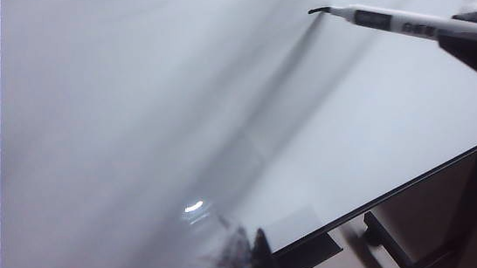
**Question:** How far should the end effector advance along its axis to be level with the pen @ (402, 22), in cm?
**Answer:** Roughly 18.2 cm.

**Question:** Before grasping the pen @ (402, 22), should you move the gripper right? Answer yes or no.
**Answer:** yes

